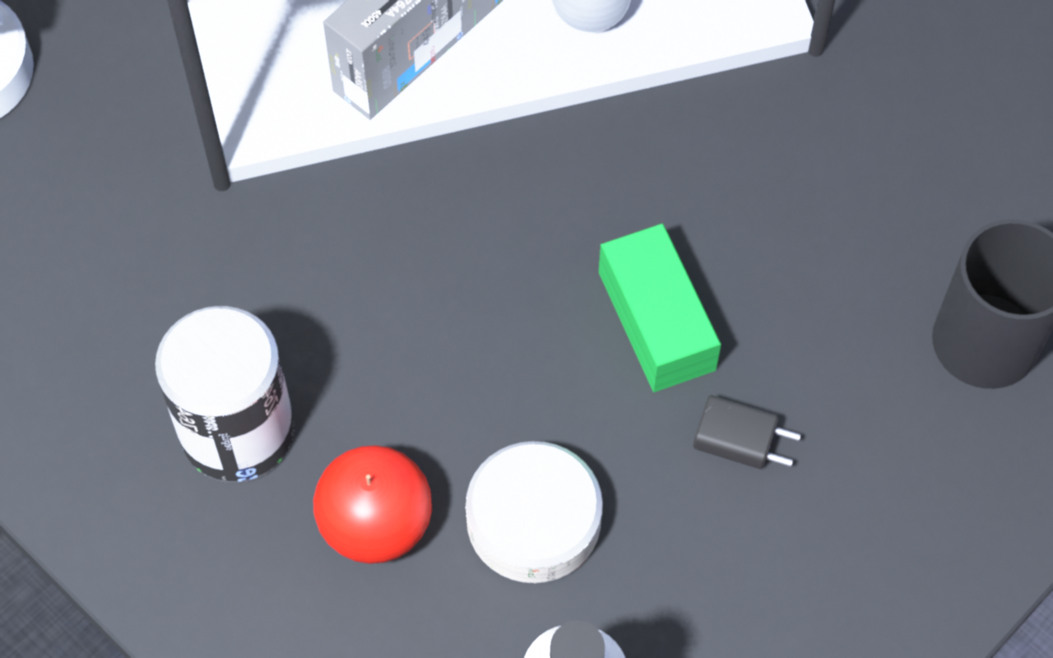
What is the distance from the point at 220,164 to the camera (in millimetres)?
1400

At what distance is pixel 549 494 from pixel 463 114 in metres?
0.298

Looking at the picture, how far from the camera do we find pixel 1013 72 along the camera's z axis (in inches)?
58.18

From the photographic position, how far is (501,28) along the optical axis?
1472 mm

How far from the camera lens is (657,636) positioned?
128.6 cm

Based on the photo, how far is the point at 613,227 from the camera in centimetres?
141.9

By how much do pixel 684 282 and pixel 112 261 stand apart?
15.30 inches

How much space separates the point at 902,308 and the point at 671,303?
0.541 ft

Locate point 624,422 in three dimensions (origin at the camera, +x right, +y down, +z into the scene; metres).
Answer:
(0.064, 0.061, 1.352)

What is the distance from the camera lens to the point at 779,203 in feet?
4.684

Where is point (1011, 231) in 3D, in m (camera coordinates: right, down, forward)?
(0.308, -0.062, 1.315)

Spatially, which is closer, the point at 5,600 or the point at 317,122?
the point at 317,122

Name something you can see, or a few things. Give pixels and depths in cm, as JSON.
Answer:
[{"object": "plug", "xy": [739, 433], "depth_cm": 132.6}]

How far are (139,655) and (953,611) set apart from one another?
50.7 cm

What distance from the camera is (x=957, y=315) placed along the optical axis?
131.6cm

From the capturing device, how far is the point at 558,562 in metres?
1.274

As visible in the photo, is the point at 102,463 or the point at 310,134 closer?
the point at 102,463
